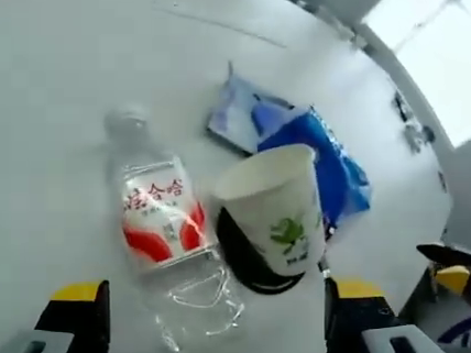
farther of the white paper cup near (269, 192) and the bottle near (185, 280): bottle
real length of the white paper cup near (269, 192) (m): 0.092
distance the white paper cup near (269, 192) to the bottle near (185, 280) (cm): 9.0
